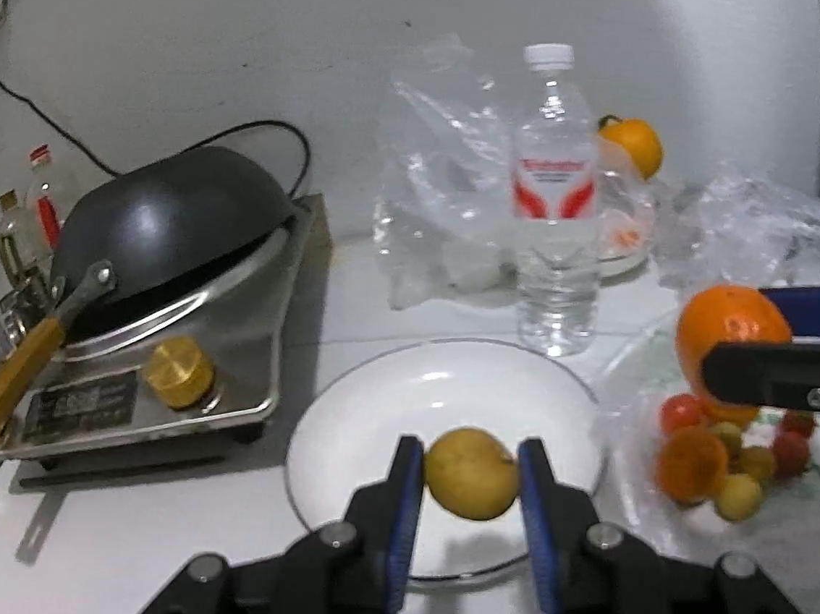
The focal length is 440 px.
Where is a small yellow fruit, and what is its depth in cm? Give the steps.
Location: (472, 473)
Edges: (436, 440), (506, 510)
Size in pixels = √((506 - 436)² + (510 - 440)²) = 99 px
Actual size ≈ 2.6 cm
Distance = focal length × actual size / size in pixels = 440 × 2.6 / 99 = 11.6 cm
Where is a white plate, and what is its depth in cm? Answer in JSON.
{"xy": [424, 391], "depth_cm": 29.4}
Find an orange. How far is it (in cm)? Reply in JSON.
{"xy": [725, 313], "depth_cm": 11.9}
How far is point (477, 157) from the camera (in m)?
0.316
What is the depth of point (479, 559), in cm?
19.0
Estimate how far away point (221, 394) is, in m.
0.222
